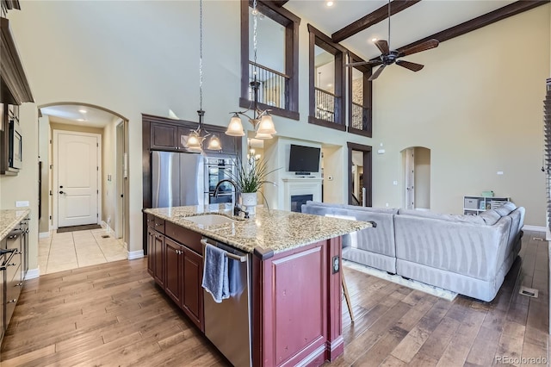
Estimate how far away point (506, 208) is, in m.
3.455
